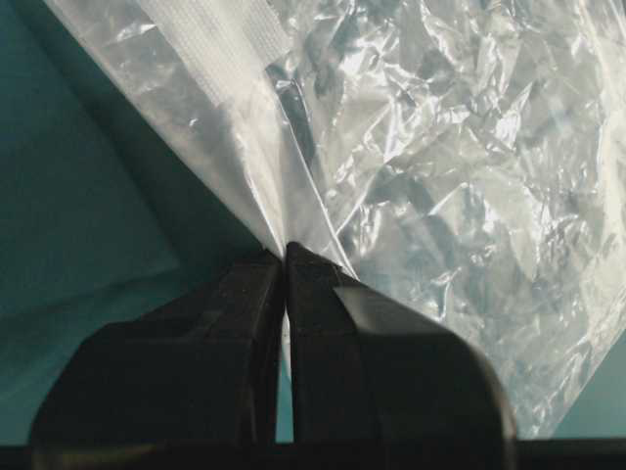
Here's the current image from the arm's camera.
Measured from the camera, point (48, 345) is 11.2 centimeters away.
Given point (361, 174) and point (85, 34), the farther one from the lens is point (361, 174).
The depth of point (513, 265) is 19.4 centimeters.
